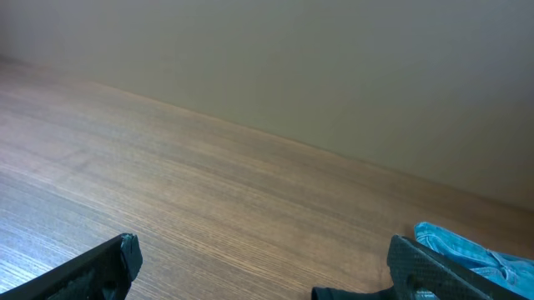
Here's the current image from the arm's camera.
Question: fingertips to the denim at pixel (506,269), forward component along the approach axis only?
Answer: 16.2 centimetres

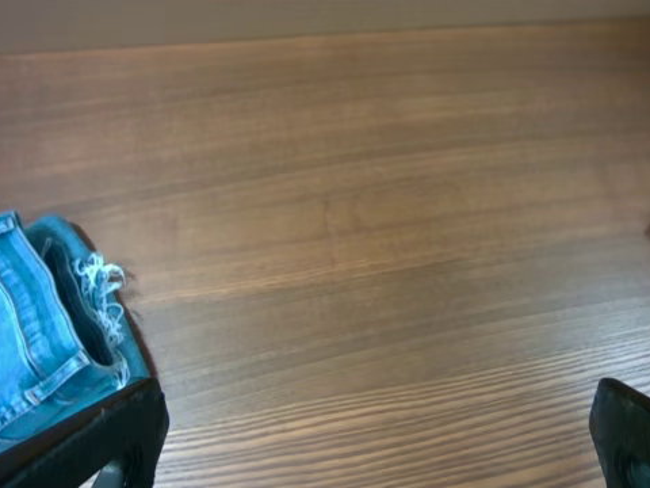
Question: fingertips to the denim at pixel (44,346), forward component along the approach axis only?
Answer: 20.9 centimetres

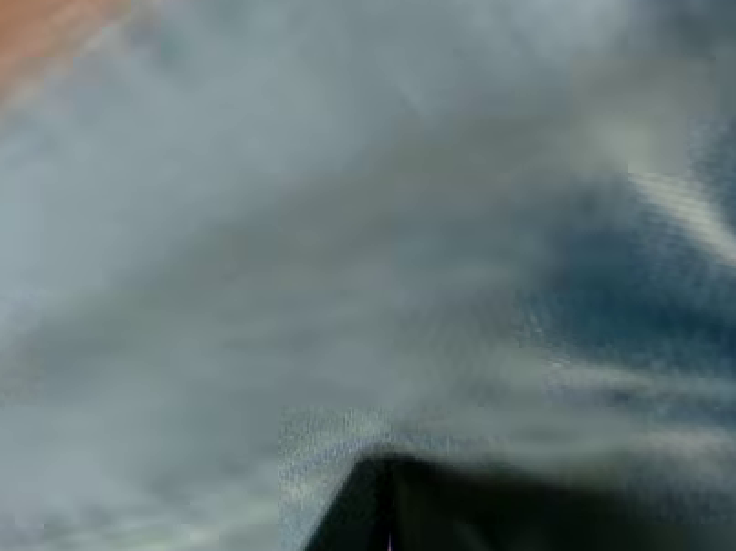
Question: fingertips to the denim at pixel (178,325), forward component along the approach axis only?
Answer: 3.9 centimetres

